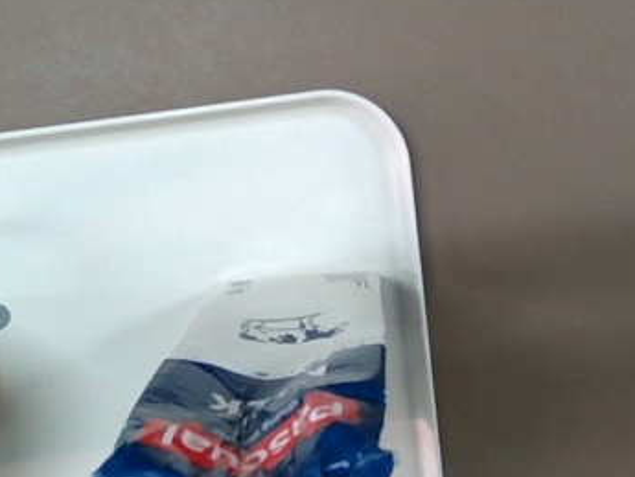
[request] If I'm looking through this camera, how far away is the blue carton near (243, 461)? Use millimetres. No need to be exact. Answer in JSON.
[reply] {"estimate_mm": 149}
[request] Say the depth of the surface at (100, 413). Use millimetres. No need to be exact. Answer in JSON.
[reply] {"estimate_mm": 331}
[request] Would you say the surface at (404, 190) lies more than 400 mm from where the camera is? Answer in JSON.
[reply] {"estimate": false}
